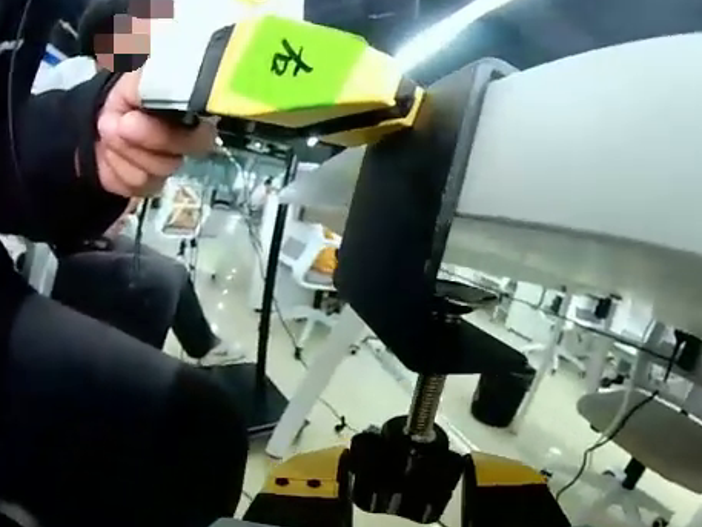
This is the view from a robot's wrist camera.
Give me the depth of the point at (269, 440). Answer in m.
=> Roughly 0.881 m.
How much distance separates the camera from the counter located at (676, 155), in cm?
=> Roughly 1.7 cm.
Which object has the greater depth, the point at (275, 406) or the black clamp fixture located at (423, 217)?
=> The point at (275, 406).
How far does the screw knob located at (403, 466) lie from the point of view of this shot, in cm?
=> Roughly 7.7 cm.
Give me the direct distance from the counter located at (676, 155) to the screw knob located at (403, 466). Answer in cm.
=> Roughly 9.2 cm.
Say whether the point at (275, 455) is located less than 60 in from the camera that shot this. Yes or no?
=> Yes.
